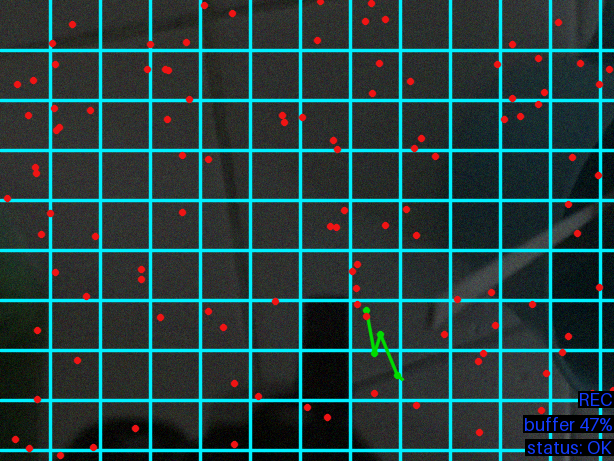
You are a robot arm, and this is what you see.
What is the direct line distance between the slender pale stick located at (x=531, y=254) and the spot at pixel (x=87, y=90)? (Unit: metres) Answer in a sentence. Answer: The estimated distance from the spot at pixel (x=87, y=90) to the slender pale stick located at (x=531, y=254) is 0.108 m.
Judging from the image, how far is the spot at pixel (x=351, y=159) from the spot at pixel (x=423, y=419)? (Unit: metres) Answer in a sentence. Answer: The straight-line distance between the spot at pixel (x=351, y=159) and the spot at pixel (x=423, y=419) is 0.090 m.
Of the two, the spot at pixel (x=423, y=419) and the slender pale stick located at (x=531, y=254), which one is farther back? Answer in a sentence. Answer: Comparing the slender pale stick located at (x=531, y=254) and the spot at pixel (x=423, y=419), the more distant object is the spot at pixel (x=423, y=419).
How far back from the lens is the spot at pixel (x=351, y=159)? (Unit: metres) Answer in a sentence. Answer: The camera is separated from the spot at pixel (x=351, y=159) by 0.264 m.
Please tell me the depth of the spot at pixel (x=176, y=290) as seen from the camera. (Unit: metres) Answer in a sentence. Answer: Relative to the camera, the spot at pixel (x=176, y=290) sits at a depth of 0.252 m.
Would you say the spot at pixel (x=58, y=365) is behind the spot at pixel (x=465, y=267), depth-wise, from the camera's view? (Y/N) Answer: N
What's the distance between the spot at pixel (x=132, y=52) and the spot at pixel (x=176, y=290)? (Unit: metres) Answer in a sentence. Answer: The straight-line distance between the spot at pixel (x=132, y=52) and the spot at pixel (x=176, y=290) is 0.061 m.
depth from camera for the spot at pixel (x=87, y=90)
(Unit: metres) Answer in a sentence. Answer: The distance between the camera and the spot at pixel (x=87, y=90) comes out to 0.227 m.
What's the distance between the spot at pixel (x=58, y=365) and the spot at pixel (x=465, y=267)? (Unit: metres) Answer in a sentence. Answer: Between the spot at pixel (x=58, y=365) and the spot at pixel (x=465, y=267), the distance is 0.120 m.
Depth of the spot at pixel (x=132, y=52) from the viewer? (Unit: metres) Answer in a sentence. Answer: The distance between the camera and the spot at pixel (x=132, y=52) comes out to 0.228 m.
